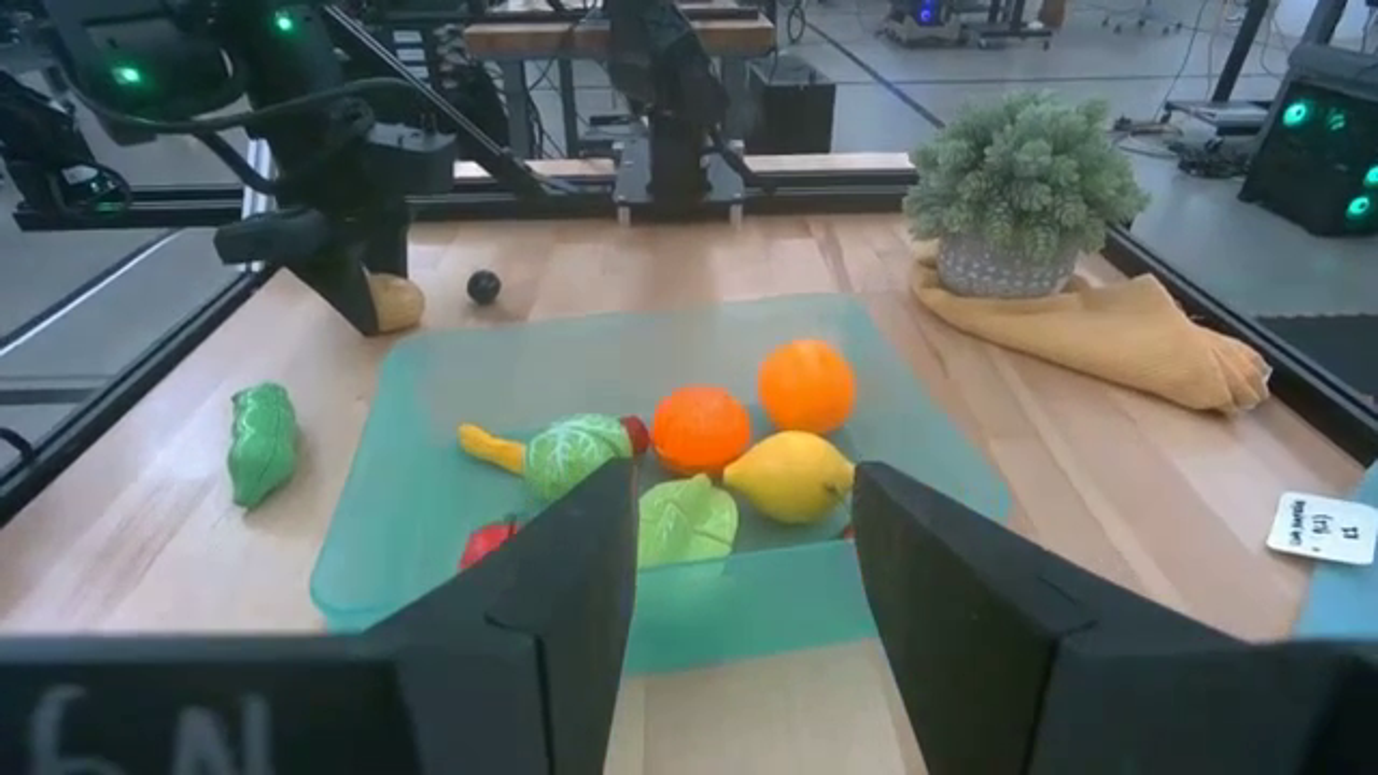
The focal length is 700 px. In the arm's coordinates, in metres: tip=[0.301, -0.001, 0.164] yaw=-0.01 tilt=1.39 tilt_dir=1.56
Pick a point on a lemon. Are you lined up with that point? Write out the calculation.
Lemon: at (786, 474)
Spot straight below the gripper: below the image
Error right in the image ≈ 0.033 m
Error up in the image ≈ 0.171 m
Image right, in the arm's axes = (cos(yaw), sin(yaw)) = (cos(-0.01), sin(-0.01)) = (1.000, -0.010)
Image up, in the arm's axes = (-sin(yaw), cos(yaw)) = (0.010, 1.000)
Move = error right · image right + error up · image up = 0.033 · (1.000, -0.010) + 0.171 · (0.010, 1.000) = (0.035, 0.171) m
Goal = tip + move = (0.301, -0.001) + (0.035, 0.171) = (0.336, 0.170) m
Length of the move = √(0.035² + 0.171²) = 0.175 m
Lined up (within 0.02 m)? 0.175 ≥ 0.02, so no
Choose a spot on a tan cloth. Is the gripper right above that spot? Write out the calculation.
Tan cloth: at (1120, 341)
Spot straight below the gripper: below the image
Error right in the image ≈ 0.260 m
Error up in the image ≈ 0.303 m
Image right, in the arm's axes = (cos(yaw), sin(yaw)) = (cos(-0.01), sin(-0.01)) = (1.000, -0.010)
Image up, in the arm's axes = (-sin(yaw), cos(yaw)) = (0.010, 1.000)
Move = error right · image right + error up · image up = 0.260 · (1.000, -0.010) + 0.303 · (0.010, 1.000) = (0.263, 0.300) m
Goal = tip + move = (0.301, -0.001) + (0.263, 0.300) = (0.564, 0.299) m
Length of the move = √(0.263² + 0.300²) = 0.399 m
Lined up (within 0.02 m)? 0.399 ≥ 0.02, so no
